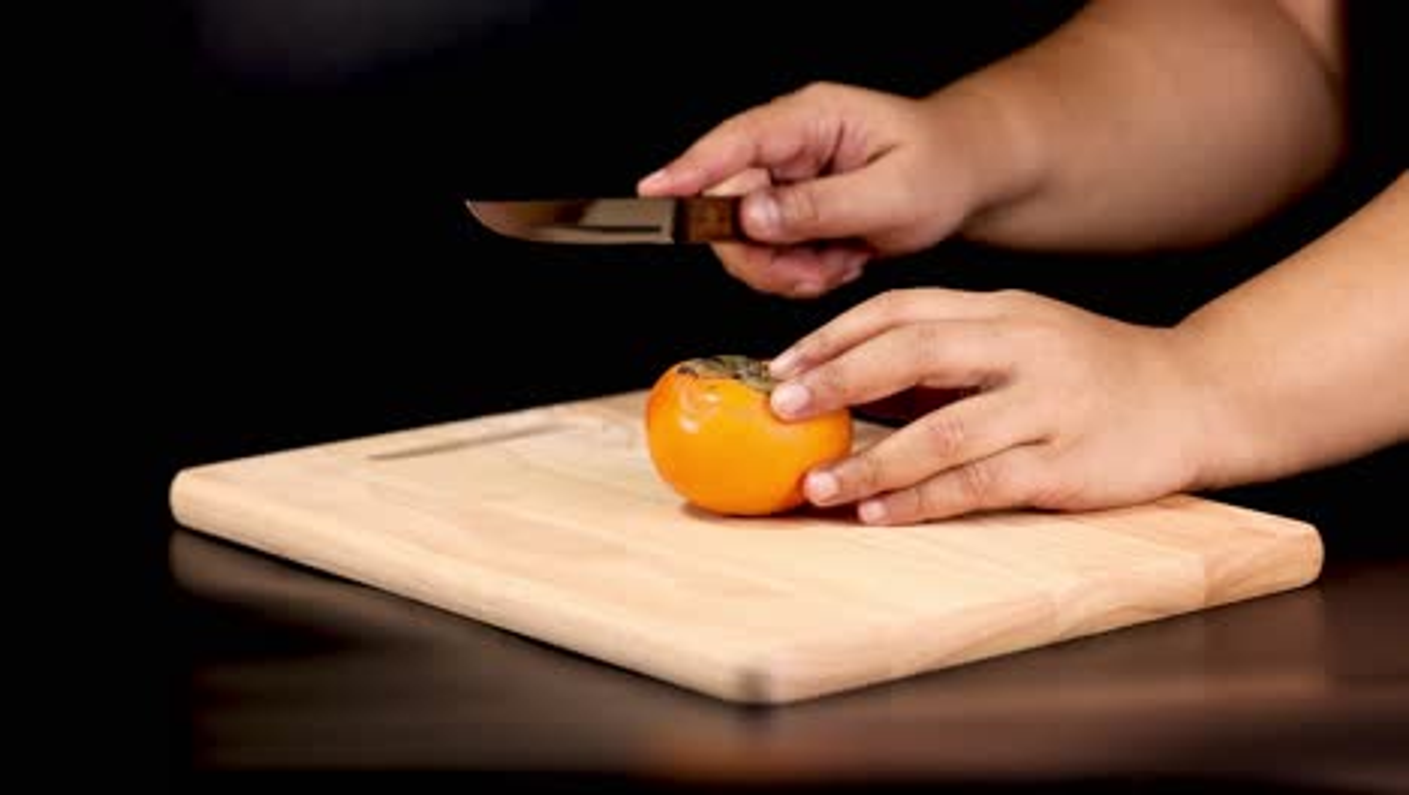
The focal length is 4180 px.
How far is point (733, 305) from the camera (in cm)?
221.6
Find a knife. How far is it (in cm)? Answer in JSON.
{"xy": [615, 221], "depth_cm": 175.6}
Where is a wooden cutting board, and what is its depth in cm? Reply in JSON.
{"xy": [712, 573], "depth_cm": 155.0}
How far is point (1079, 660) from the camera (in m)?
1.512
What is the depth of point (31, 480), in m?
1.777
